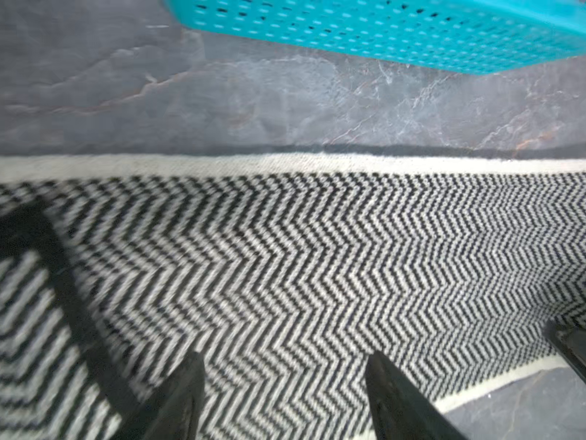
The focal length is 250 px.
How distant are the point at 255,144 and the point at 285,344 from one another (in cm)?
14.5

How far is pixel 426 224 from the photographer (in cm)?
23.6

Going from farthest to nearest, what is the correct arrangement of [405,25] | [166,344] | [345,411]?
[345,411] → [166,344] → [405,25]

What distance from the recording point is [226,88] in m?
0.165

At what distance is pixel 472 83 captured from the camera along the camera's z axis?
24.5 cm

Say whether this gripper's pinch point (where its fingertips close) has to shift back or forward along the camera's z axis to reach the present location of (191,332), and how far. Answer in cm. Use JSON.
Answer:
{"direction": "forward", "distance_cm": 7.2}

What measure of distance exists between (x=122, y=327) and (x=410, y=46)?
10.17 inches

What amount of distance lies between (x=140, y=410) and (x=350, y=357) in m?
0.190

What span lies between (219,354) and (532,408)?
0.405m

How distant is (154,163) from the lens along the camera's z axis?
0.501 feet

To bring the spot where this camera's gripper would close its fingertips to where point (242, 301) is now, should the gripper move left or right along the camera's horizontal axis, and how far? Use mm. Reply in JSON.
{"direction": "left", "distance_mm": 34}

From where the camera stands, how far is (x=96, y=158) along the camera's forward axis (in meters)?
0.142

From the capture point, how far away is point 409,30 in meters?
0.146

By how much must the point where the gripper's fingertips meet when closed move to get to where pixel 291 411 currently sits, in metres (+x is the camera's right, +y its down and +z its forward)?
(0.002, 0.095, 0.104)

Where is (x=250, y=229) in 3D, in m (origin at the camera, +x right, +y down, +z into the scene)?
(-0.031, 0.007, 0.177)

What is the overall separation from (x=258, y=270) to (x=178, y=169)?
86 mm

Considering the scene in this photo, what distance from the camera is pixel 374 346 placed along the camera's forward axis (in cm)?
22.4

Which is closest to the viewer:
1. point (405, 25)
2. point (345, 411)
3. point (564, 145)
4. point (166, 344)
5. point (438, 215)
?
point (405, 25)

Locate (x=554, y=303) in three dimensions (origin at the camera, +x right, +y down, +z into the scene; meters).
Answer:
(0.329, 0.098, 0.321)

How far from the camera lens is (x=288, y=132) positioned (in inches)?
7.19

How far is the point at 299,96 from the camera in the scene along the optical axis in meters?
0.184

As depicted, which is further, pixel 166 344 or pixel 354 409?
pixel 354 409

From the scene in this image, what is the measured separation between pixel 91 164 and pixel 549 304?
49.1cm

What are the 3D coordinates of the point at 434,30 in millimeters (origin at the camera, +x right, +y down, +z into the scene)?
(81, -102, 145)

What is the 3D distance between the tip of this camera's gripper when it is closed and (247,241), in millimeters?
94

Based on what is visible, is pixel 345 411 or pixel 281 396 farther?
pixel 345 411

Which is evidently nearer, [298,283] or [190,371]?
[190,371]
